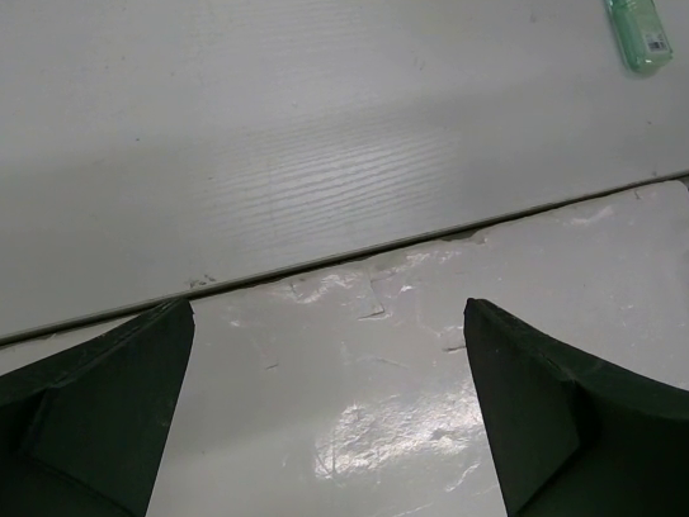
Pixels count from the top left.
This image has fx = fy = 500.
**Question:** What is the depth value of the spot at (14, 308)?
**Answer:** 22.2 cm

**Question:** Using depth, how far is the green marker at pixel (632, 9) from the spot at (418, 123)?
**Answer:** 16.4 cm

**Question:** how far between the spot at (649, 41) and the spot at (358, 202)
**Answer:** 21.3 cm

